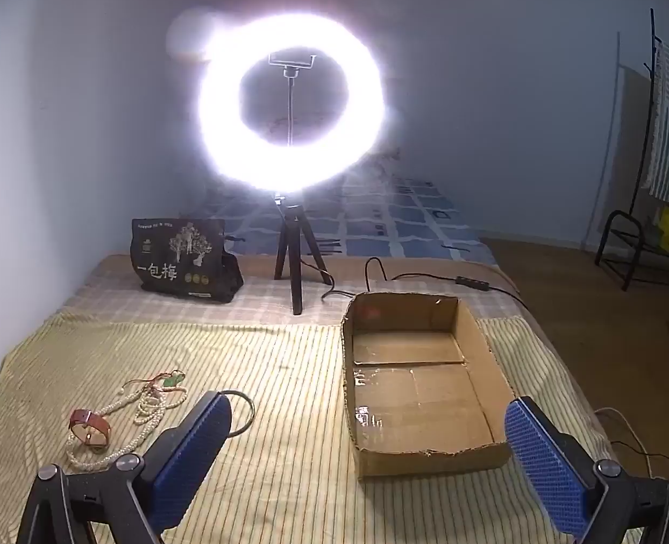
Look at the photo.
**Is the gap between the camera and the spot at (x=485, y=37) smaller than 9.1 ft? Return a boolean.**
True

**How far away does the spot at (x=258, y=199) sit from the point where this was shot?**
About 4.1 ft.

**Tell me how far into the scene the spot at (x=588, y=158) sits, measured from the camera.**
About 5.0 ft.

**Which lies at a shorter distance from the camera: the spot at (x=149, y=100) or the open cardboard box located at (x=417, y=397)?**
The open cardboard box located at (x=417, y=397).

